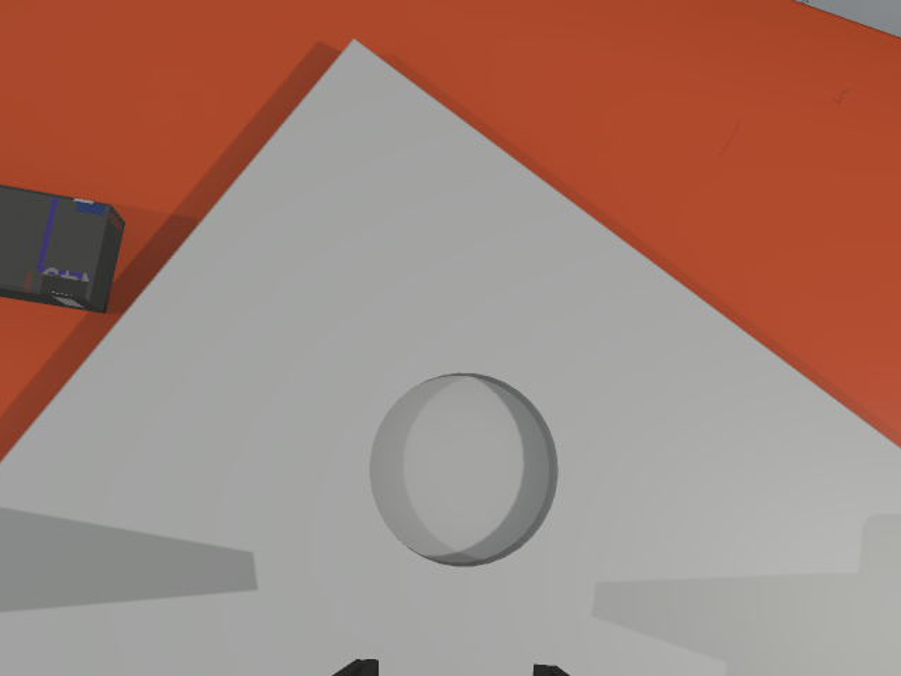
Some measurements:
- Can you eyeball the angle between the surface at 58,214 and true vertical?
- 90 deg
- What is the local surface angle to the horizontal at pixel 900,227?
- 0 deg
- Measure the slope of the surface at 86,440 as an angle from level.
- 0 deg
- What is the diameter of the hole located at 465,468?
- 0.045 m
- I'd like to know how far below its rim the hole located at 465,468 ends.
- 0.008 m
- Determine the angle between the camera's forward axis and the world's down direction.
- 13 deg
